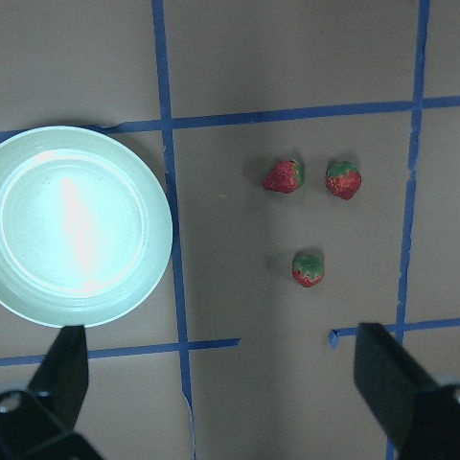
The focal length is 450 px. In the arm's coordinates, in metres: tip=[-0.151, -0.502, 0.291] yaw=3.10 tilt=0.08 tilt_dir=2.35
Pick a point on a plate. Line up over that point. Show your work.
Plate: pixel (65, 225)
Where the gripper would land: (189, 192)
Error right in the image: about -0.122 m
Error up in the image: about -0.029 m
Image right, in the arm's axes = (cos(yaw), sin(yaw)) = (cos(3.10), sin(3.10)) = (-0.999, 0.042)
Image up, in the arm's axes = (-sin(yaw), cos(yaw)) = (-0.042, -0.999)
Move = error right * image right + error up * image up = -0.122 * (-0.999, 0.042) + (-0.029) * (-0.042, -0.999) = (0.123, 0.024) m
Target = tip + move = (-0.151, -0.502) + (0.123, 0.024) = (-0.028, -0.478) m
Length of the move = sqrt(0.123^2 + 0.024^2) = 0.125 m
Lined up already (within 0.02 m)? 0.125 >= 0.02, so no
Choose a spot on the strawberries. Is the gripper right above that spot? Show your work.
Strawberries: pixel (309, 269)
Where the gripper would land: (189, 192)
Error right in the image: about 0.114 m
Error up in the image: about -0.075 m
Image right, in the arm's axes = (cos(yaw), sin(yaw)) = (cos(3.10), sin(3.10)) = (-0.999, 0.042)
Image up, in the arm's axes = (-sin(yaw), cos(yaw)) = (-0.042, -0.999)
Move = error right * image right + error up * image up = 0.114 * (-0.999, 0.042) + (-0.075) * (-0.042, -0.999) = (-0.111, 0.080) m
Target = tip + move = (-0.151, -0.502) + (-0.111, 0.080) = (-0.262, -0.422) m
Length of the move = sqrt((-0.111)^2 + 0.080^2) = 0.137 m
Lined up (within 0.02 m)? 0.137 >= 0.02, so no
